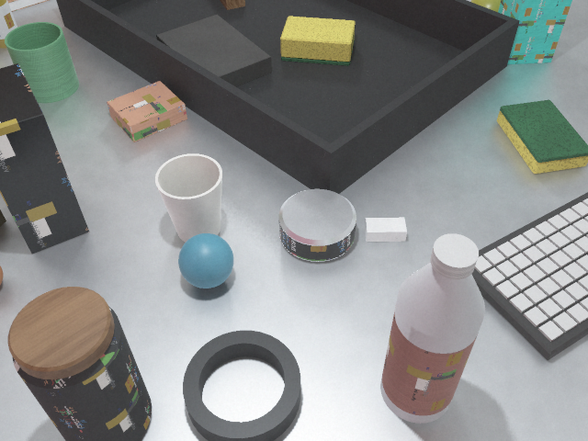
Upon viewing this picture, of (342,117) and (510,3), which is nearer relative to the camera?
(342,117)

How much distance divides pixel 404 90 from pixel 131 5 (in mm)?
517

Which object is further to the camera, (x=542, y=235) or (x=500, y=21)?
(x=500, y=21)

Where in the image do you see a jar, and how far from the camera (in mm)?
(80,366), 406 mm

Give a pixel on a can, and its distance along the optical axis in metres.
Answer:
[317, 225], 0.638 metres

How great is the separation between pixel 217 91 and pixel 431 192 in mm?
297

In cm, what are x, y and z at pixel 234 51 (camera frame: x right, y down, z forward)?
(-8.8, -25.0, 88.3)

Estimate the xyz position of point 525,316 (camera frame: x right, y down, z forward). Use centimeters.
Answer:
(22.5, 9.3, 58.0)

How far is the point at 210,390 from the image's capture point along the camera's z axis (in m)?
0.547

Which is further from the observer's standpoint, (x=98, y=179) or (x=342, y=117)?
(x=342, y=117)

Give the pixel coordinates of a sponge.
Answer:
[318, 40]

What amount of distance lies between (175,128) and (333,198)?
27.2 centimetres

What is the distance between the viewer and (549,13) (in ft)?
2.784

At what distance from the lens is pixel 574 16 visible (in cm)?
100.5

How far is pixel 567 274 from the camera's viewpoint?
615 mm

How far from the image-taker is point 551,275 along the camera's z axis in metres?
0.615

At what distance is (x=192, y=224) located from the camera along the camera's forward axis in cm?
63.6

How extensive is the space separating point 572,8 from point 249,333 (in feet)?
2.756

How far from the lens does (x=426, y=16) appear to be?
944 mm

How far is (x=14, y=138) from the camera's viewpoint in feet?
1.842

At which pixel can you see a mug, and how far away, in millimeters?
[45,62], 811 millimeters
